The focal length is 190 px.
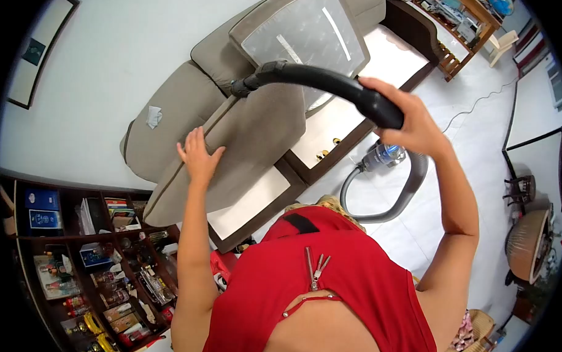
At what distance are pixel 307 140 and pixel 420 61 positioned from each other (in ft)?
4.142

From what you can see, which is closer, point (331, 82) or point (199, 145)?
point (331, 82)

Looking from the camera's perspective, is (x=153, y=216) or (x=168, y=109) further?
(x=168, y=109)

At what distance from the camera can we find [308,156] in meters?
1.212

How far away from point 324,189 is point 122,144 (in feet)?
4.799

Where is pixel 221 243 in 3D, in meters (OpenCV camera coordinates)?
(-0.435, 0.492, 1.261)

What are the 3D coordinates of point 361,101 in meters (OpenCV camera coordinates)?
(0.110, -0.101, 0.227)

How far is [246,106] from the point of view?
485 millimetres

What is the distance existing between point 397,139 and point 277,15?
887mm

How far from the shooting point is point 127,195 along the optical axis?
127.9cm

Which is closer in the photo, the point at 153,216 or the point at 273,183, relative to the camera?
the point at 153,216

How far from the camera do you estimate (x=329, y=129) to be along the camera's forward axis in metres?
1.215

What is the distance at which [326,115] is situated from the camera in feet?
4.021

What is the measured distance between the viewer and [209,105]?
0.922 m

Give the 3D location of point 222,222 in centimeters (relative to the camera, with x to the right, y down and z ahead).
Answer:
(-43.0, 34.4, 130.6)

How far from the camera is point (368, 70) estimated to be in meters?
1.151

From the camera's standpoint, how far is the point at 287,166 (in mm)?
1256

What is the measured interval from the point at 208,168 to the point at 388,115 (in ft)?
1.431

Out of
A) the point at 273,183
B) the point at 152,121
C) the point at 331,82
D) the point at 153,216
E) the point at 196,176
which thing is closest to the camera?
the point at 331,82

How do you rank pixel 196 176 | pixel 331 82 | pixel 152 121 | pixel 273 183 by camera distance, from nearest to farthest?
1. pixel 331 82
2. pixel 196 176
3. pixel 152 121
4. pixel 273 183

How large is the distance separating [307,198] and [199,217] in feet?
3.145

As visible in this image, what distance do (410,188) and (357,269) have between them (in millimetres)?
307

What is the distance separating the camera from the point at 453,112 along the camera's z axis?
48.20 inches
